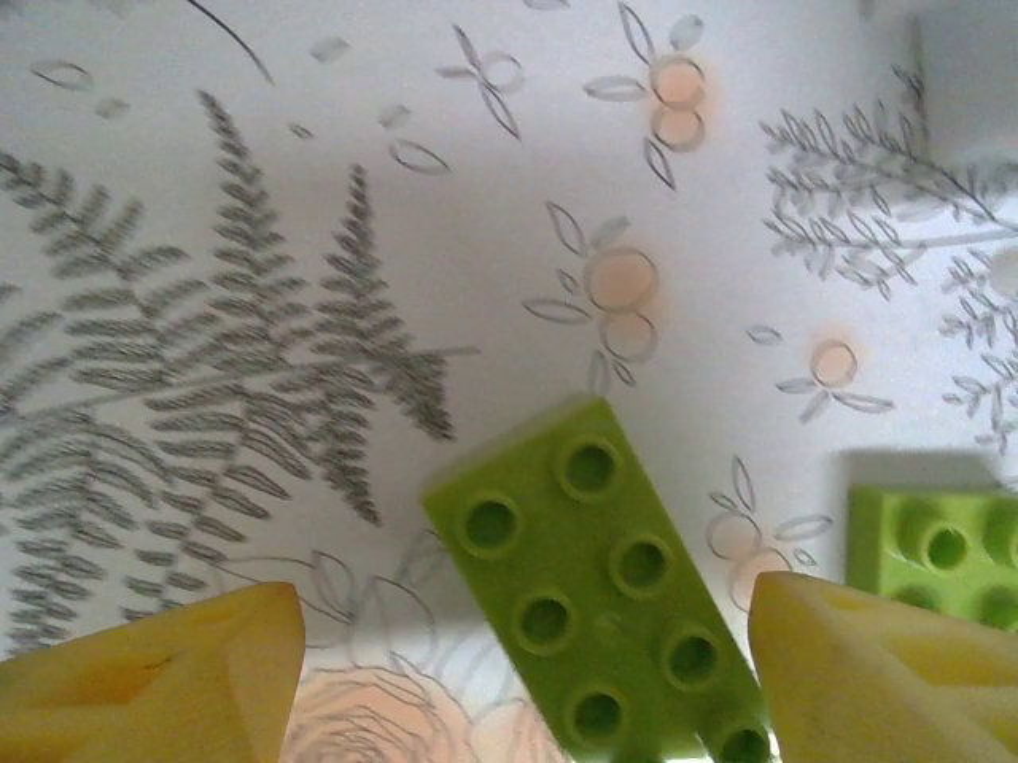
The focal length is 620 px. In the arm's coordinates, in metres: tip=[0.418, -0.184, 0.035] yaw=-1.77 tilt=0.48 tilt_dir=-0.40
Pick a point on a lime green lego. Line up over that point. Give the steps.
Lime green lego: at (560, 536)
Where the gripper would land: (526, 609)
Error right in the picture ≈ 0.005 m
Error up in the picture ≈ 0.011 m
Picture right, in the arm's axes = (cos(yaw), sin(yaw)) = (cos(-1.77), sin(-1.77)) = (-0.198, -0.980)
Picture up, in the arm's axes = (-sin(yaw), cos(yaw)) = (0.980, -0.198)
Move = error right × picture right + error up × picture up = 0.005 × (-0.198, -0.980) + 0.011 × (0.980, -0.198) = (0.010, -0.007) m
New position = tip + move = (0.418, -0.184) + (0.010, -0.007) = (0.428, -0.191) m
Distance to move = √(0.010² + (-0.007)²) = 0.012 m
Lined up already (within 0.02 m)? 0.012 < 0.02, so yes
